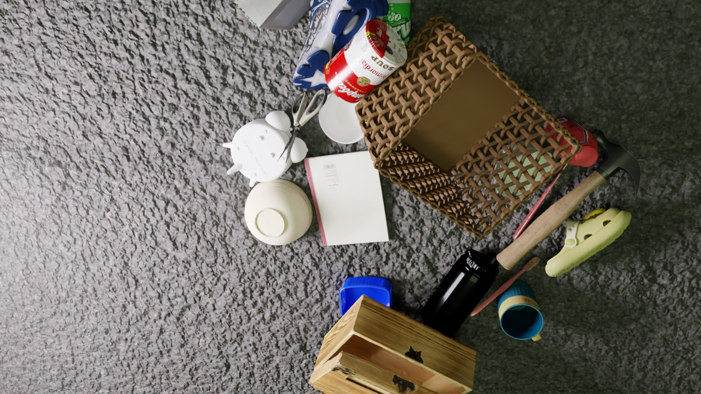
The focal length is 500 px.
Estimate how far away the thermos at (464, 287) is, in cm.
105.7
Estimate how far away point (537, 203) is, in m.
0.991
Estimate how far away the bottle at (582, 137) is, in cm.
87.3
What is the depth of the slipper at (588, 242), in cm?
98.8
